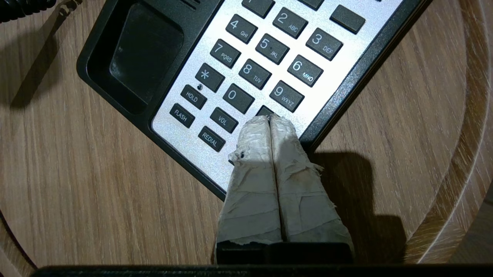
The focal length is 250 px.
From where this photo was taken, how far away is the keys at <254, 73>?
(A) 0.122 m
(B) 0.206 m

A

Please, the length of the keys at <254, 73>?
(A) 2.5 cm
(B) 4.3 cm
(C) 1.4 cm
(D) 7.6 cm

C

